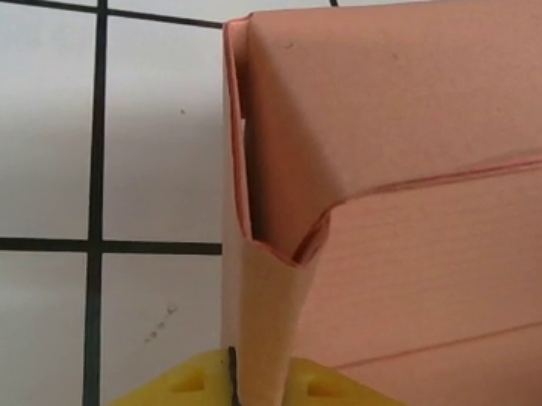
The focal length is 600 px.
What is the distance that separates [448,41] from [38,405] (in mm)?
116

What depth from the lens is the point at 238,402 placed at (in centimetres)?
7.6

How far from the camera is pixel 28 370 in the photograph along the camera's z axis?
0.139m

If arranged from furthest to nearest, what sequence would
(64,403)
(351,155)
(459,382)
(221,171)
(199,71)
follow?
(199,71), (221,171), (459,382), (64,403), (351,155)

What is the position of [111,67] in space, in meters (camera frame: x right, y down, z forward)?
(-0.055, -0.046, 0.201)

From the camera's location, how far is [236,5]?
9.49 inches

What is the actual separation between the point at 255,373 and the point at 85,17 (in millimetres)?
178

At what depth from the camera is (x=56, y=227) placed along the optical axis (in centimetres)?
16.1

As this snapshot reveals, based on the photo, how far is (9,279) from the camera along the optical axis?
150 mm

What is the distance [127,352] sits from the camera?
148 mm

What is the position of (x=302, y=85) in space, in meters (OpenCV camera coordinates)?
(0.004, -0.014, 0.069)

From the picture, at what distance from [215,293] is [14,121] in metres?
0.080

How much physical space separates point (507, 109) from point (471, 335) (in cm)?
11.7

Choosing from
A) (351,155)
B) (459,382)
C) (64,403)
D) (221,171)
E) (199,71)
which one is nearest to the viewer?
(351,155)

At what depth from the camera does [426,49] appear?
0.076m

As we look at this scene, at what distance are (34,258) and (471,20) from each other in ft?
0.400

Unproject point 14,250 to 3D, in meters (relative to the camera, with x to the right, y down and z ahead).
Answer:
(-0.067, 0.012, 0.154)

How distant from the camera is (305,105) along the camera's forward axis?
0.217 ft

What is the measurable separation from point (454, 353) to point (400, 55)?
0.118 m

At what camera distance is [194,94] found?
0.674ft

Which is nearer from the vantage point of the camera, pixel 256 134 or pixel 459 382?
pixel 256 134

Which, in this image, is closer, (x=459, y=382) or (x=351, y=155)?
(x=351, y=155)

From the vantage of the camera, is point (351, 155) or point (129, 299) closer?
point (351, 155)
